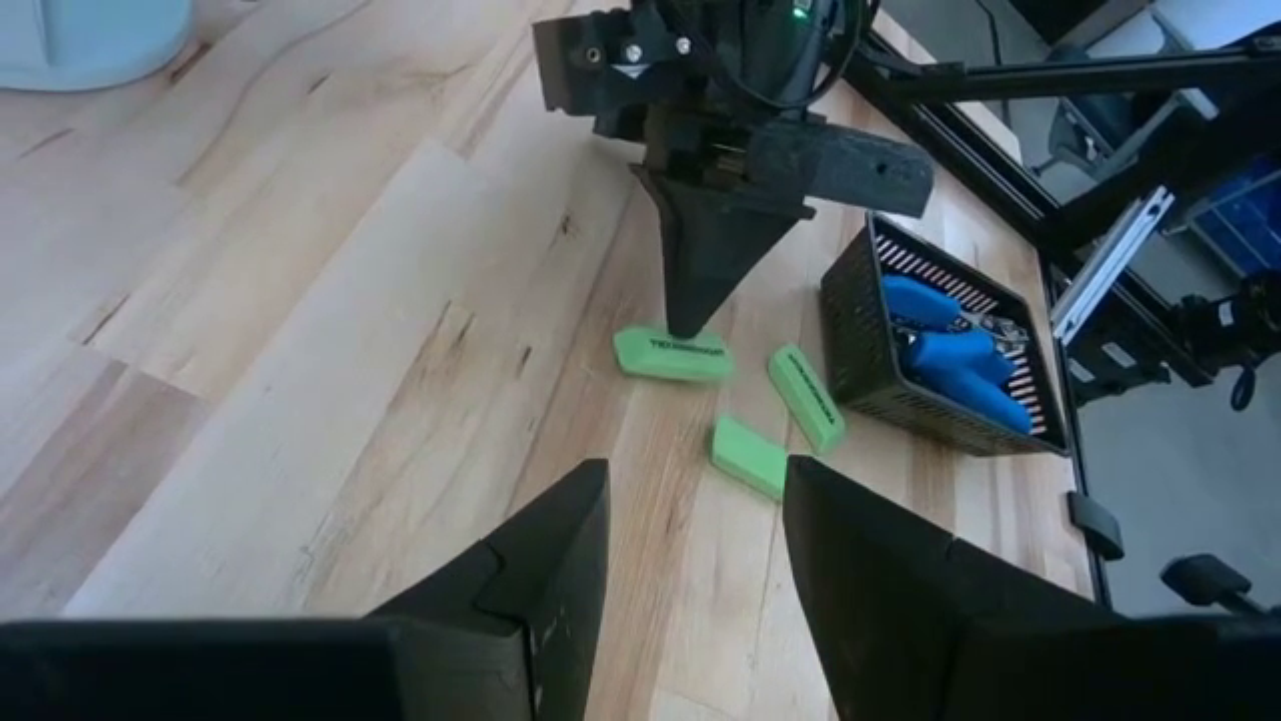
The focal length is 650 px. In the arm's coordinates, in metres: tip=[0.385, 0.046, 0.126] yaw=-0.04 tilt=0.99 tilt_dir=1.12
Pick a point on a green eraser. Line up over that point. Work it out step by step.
Green eraser: pixel (671, 355)
Where the gripper would land: (459, 608)
Error right in the picture ~ 0.080 m
Error up in the picture ~ 0.118 m
Picture right, in the arm's axes = (cos(yaw), sin(yaw)) = (cos(-0.04), sin(-0.04)) = (0.999, -0.040)
Picture up, in the arm's axes = (-sin(yaw), cos(yaw)) = (0.040, 0.999)
Move = error right * picture right + error up * picture up = 0.080 * (0.999, -0.040) + 0.118 * (0.040, 0.999) = (0.085, 0.115) m
New position = tip + move = (0.385, 0.046) + (0.085, 0.115) = (0.470, 0.161) m
Distance to move = sqrt(0.085**2 + 0.115**2) = 0.143 m
Lined up before the move (within 0.02 m)? 0.143 >= 0.02, so no
